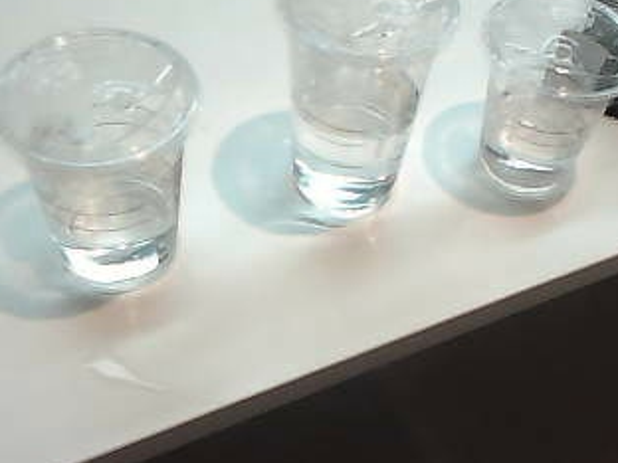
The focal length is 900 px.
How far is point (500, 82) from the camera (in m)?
0.524
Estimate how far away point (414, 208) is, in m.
0.566
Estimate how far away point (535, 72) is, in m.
0.510
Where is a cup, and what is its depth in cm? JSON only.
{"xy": [94, 107], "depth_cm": 42.8}
